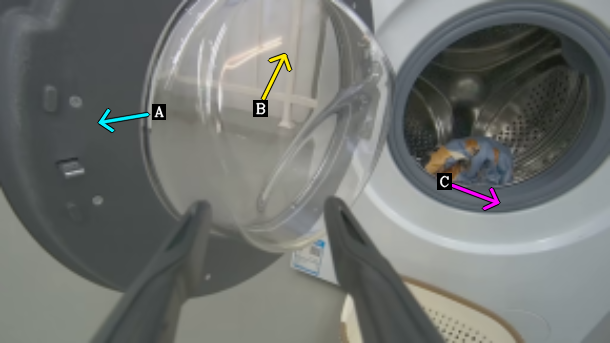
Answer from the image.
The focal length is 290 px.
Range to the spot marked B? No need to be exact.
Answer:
0.26 meters.
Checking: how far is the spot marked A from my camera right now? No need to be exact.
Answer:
0.18 meters.
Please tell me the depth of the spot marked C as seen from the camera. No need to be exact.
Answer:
0.51 meters.
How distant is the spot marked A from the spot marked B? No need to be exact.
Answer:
0.16 meters.
